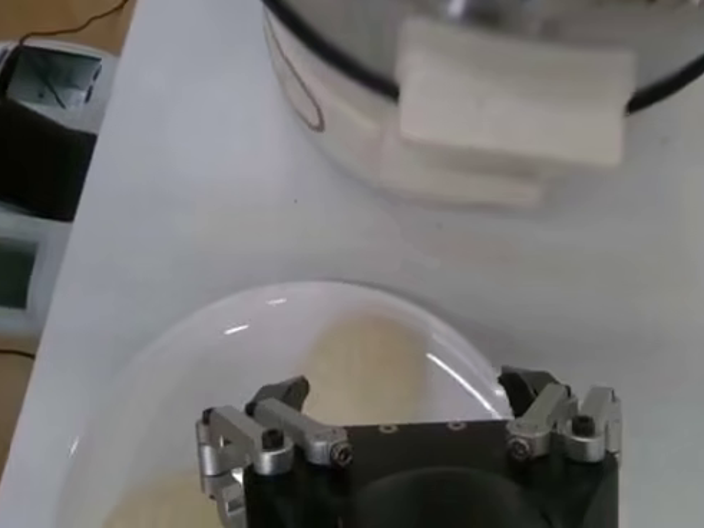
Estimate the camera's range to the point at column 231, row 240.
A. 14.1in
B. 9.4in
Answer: A
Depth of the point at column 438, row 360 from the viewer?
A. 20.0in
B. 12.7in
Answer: B
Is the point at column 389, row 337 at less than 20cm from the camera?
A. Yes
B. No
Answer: B
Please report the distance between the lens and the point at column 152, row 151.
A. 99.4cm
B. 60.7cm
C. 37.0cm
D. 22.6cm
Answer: C
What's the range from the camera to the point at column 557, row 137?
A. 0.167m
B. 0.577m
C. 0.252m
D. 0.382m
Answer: A
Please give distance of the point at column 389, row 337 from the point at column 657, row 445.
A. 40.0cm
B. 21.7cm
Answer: B
